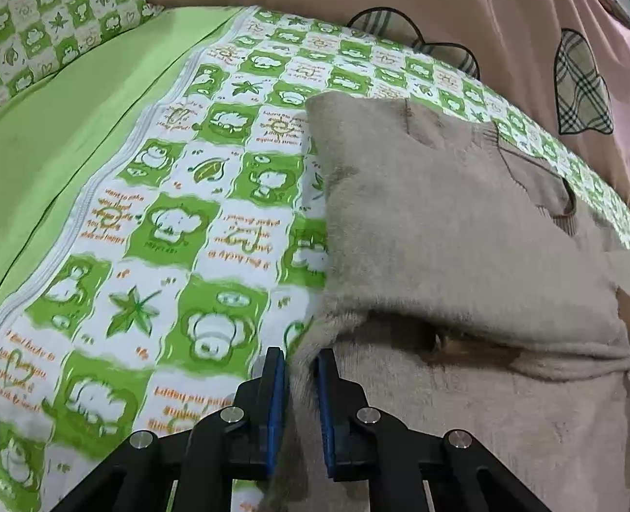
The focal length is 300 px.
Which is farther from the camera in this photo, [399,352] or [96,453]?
[399,352]

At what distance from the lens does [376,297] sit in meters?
0.127

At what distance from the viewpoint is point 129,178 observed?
170 mm

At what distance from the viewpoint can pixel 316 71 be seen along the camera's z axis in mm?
278

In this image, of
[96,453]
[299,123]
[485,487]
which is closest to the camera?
[485,487]

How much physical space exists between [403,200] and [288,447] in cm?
14.5

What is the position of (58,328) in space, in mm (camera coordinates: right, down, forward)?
(-126, 33, 104)

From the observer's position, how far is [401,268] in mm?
140

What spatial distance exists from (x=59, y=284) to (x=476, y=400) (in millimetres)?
242

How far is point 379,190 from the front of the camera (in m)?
0.169

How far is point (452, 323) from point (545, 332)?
78 mm

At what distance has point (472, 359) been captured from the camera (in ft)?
0.487

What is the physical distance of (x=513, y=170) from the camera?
275 mm

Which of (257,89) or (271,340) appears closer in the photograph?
(271,340)

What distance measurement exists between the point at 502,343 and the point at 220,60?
342 mm

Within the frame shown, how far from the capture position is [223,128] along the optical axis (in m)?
0.210

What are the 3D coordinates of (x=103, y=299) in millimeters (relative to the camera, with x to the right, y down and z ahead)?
(-107, 20, 124)

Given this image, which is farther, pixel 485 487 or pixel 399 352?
pixel 399 352

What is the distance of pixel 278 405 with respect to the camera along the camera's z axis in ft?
0.270

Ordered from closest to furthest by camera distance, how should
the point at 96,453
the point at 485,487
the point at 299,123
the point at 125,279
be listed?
1. the point at 485,487
2. the point at 96,453
3. the point at 125,279
4. the point at 299,123

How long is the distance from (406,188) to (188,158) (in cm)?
14.8

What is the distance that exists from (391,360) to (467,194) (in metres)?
0.149

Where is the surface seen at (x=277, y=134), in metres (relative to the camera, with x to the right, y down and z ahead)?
(-0.028, -0.094, 0.217)
